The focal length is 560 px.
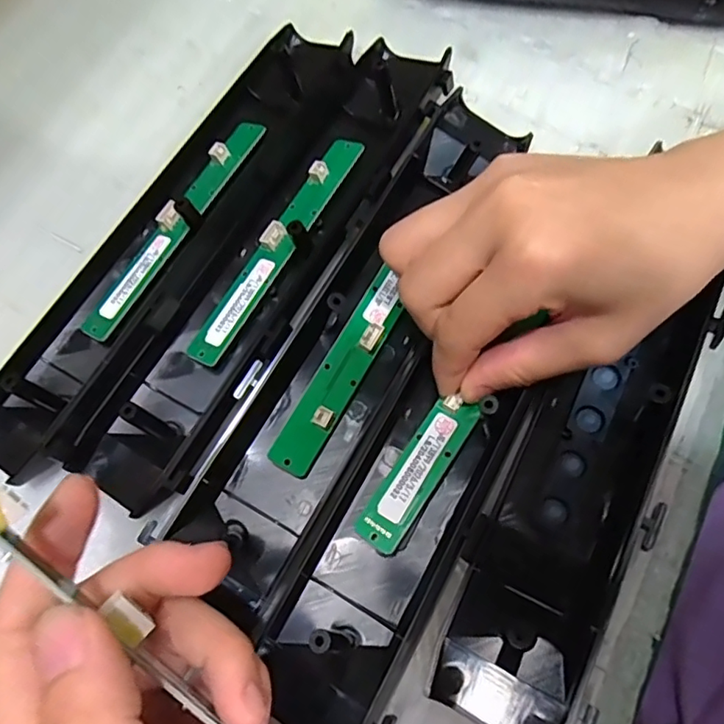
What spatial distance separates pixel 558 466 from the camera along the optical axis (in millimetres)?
238

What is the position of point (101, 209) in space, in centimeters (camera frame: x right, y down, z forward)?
(-14.0, -8.2, 29.8)

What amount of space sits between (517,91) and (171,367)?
0.775ft

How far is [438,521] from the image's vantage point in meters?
0.234

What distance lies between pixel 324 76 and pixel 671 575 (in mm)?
300

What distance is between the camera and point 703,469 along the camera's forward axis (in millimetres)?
246

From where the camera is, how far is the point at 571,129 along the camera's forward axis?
30.2 cm

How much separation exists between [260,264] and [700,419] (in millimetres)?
215

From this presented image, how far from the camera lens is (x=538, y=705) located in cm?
20.1

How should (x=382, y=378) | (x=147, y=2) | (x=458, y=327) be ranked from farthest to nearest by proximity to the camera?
(x=147, y=2) → (x=382, y=378) → (x=458, y=327)

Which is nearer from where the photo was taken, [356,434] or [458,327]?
[458,327]

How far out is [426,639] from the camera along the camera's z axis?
22.1cm

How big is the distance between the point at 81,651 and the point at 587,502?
192 mm

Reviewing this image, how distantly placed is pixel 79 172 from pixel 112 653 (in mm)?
268

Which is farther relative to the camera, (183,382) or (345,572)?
(183,382)

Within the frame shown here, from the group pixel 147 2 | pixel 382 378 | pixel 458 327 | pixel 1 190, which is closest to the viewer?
pixel 458 327

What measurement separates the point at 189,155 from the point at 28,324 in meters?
0.120

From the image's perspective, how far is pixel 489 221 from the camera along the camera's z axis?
0.187m

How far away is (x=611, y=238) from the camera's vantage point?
0.578ft

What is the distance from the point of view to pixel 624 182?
0.189 metres

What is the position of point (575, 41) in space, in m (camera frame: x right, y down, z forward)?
(0.123, -0.185, 0.321)

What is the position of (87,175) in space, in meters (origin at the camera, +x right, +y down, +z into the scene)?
(-0.151, -0.103, 0.306)

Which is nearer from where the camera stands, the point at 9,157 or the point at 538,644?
the point at 538,644
